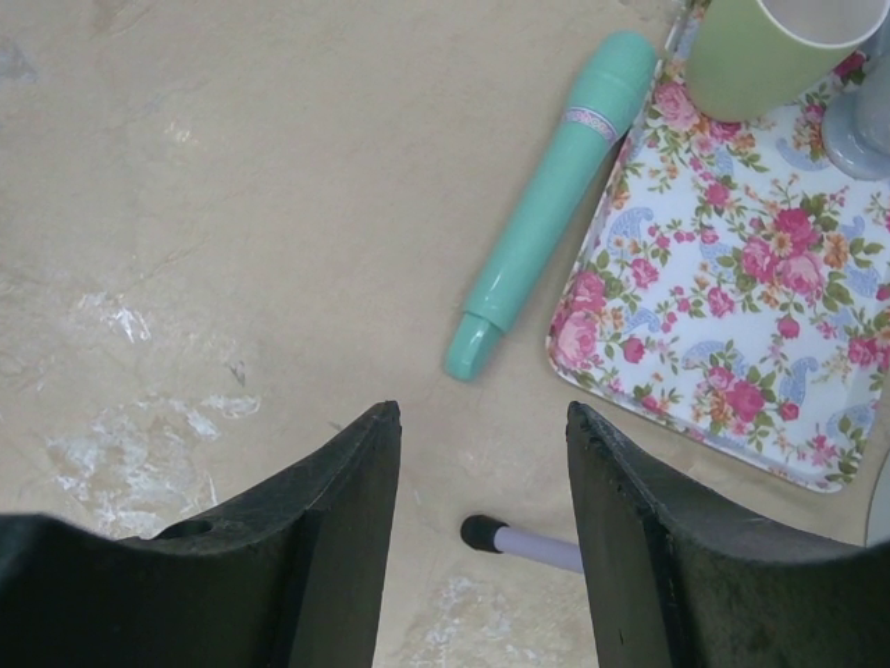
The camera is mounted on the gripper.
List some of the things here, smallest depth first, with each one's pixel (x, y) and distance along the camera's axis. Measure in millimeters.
green cup: [747, 59], 333 mm
teal microphone: [604, 100], 356 mm

